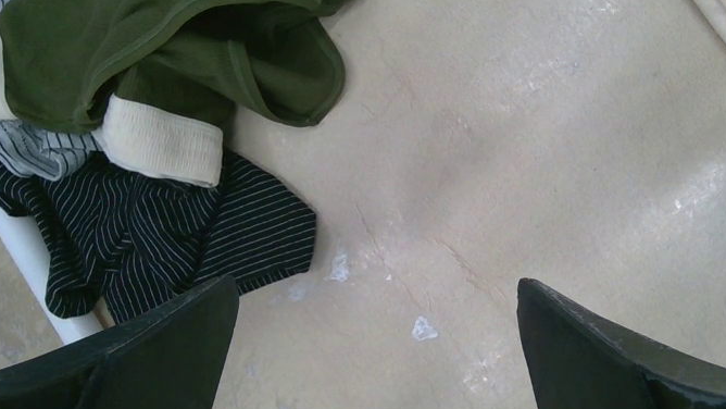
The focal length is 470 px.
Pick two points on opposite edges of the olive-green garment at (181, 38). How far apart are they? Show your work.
True size ≈ 19.6 cm
Opposite edges: (2, 44), (327, 34)
Size in the image = √((327 − 2)² + (44 − 34)²) = 325 px
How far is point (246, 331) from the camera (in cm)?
34.0
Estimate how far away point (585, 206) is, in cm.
28.4
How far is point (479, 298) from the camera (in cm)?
30.4
